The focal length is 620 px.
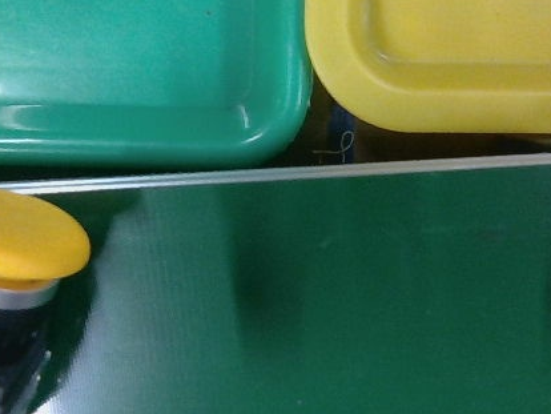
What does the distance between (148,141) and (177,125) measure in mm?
14

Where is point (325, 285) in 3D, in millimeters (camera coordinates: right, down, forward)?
(15, 23, 184)

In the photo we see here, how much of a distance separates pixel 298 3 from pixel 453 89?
0.196 feet

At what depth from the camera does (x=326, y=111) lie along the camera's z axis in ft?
0.789

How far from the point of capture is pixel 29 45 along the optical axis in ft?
0.774

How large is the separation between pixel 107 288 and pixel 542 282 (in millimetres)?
129

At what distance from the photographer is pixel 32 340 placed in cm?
16.8

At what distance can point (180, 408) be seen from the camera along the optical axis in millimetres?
191

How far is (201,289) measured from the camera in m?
0.183

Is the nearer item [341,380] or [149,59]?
[341,380]

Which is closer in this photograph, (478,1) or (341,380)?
(341,380)

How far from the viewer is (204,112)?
0.776ft

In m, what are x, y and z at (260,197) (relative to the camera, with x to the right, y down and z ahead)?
(-0.004, -0.003, 0.178)

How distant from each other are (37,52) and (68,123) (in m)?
0.033

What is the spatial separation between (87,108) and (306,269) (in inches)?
4.47

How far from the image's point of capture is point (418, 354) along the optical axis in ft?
0.618

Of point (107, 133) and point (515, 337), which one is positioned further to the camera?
point (107, 133)

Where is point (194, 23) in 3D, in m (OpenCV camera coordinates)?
(-0.030, -0.069, 0.234)

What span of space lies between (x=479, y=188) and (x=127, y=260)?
0.104m

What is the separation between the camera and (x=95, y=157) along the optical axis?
0.220 meters

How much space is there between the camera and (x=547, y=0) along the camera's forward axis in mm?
233
